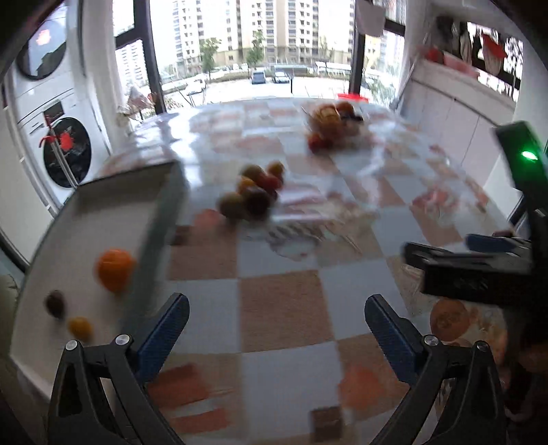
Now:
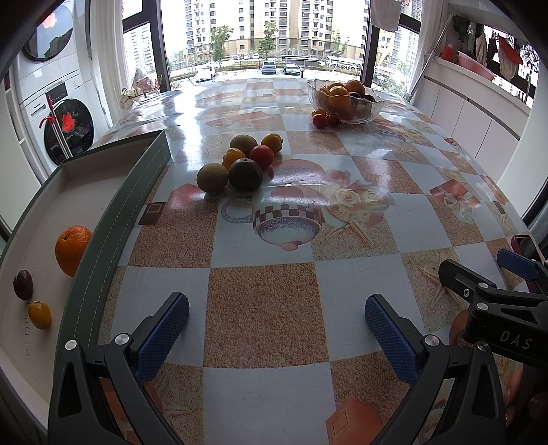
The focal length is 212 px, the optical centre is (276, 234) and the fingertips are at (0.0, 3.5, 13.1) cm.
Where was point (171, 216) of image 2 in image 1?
[197, 237]
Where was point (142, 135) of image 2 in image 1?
[159, 165]
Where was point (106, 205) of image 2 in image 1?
[140, 230]
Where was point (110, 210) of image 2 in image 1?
[145, 234]
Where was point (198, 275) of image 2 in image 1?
[227, 284]
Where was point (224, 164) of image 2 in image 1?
[239, 191]
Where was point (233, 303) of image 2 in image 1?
[257, 303]
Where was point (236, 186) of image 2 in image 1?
[250, 211]
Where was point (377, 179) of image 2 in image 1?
[365, 196]
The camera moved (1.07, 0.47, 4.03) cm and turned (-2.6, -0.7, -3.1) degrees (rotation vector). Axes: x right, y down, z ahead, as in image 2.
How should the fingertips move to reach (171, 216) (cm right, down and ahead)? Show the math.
Match in image 1: (197, 237)
Lens distortion: too large to triangulate
Depth by eye ~ 15.6 cm
Right of the camera ~ -8.5 cm
Down from the camera ~ -1.4 cm
Offset = (right, down, depth) - fingertips = (-8.5, -1.4, 15.6) - (0.0, 3.5, 13.1) = (-8.5, -4.9, 2.5) cm
Would closing now pinch that exact spot? no
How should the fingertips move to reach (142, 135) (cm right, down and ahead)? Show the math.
Match in image 1: (159, 165)
Lens distortion: too large to triangulate
Depth by eye ~ 18.9 cm
Right of the camera ~ -15.3 cm
Down from the camera ~ -11.3 cm
Offset = (right, down, depth) - fingertips = (-15.3, -11.3, 18.9) - (0.0, 3.5, 13.1) = (-15.3, -14.8, 5.8) cm
Would closing now pinch that exact spot? no
